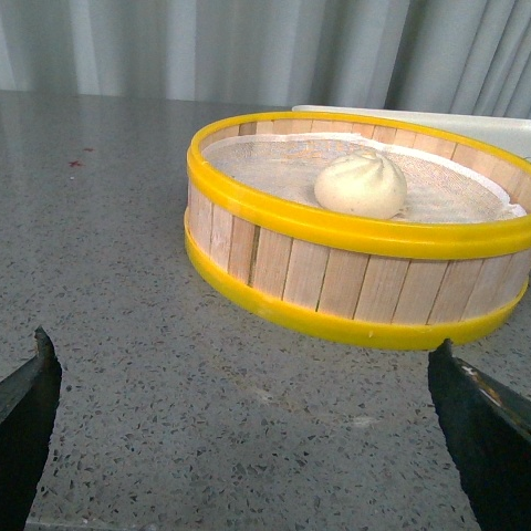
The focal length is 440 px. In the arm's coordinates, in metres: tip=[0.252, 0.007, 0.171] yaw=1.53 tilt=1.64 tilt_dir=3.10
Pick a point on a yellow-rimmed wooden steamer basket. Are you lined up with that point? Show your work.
Yellow-rimmed wooden steamer basket: at (334, 277)
Where the gripper would land, going straight down: below the image
Error right in the image ≈ 0.055 m
Error up in the image ≈ 0.103 m
Image right, in the arm's axes = (cos(yaw), sin(yaw)) = (cos(1.53), sin(1.53)) = (0.041, 0.999)
Image up, in the arm's axes = (-sin(yaw), cos(yaw)) = (-0.999, 0.041)
Move = error right * image right + error up * image up = 0.055 * (0.041, 0.999) + 0.103 * (-0.999, 0.041) = (-0.101, 0.059) m
Target = tip + move = (0.252, 0.007) + (-0.101, 0.059) = (0.151, 0.066) m
Length of the move = sqrt((-0.101)^2 + 0.059^2) = 0.117 m
Lined up (within 0.02 m)? 0.117 >= 0.02, so no
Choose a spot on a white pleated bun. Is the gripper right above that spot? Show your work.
White pleated bun: at (361, 185)
Where the gripper would land, going straight down: below the image
Error right in the image ≈ 0.091 m
Error up in the image ≈ 0.184 m
Image right, in the arm's axes = (cos(yaw), sin(yaw)) = (cos(1.53), sin(1.53)) = (0.041, 0.999)
Image up, in the arm's axes = (-sin(yaw), cos(yaw)) = (-0.999, 0.041)
Move = error right * image right + error up * image up = 0.091 * (0.041, 0.999) + 0.184 * (-0.999, 0.041) = (-0.180, 0.098) m
Target = tip + move = (0.252, 0.007) + (-0.180, 0.098) = (0.072, 0.105) m
Length of the move = sqrt((-0.180)^2 + 0.098^2) = 0.205 m
Lined up (within 0.02 m)? 0.205 >= 0.02, so no
